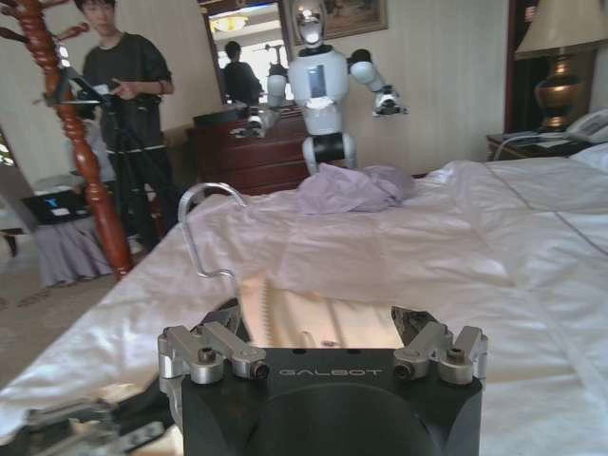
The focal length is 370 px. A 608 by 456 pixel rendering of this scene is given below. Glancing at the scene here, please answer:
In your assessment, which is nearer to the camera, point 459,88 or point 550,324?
point 550,324

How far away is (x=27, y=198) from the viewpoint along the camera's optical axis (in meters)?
2.545

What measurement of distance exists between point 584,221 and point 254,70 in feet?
10.038

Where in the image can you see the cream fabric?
(323, 328)

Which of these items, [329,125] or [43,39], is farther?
[329,125]

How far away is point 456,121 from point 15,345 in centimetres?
367.7

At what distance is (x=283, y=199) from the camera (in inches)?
64.18

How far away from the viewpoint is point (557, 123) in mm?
2078

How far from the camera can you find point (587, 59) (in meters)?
2.037

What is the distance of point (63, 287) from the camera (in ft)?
8.774

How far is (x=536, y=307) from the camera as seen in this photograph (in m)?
0.675

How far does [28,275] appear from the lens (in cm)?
298.3

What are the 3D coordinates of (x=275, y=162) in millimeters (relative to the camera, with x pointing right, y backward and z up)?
(-210, -3214, 586)

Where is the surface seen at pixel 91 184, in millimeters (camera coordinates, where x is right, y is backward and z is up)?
(-758, -1346, 168)

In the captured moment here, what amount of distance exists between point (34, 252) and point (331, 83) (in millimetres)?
3372

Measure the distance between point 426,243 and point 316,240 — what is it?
0.327 m

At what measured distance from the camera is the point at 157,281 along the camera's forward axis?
1046mm

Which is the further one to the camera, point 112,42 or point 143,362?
point 112,42
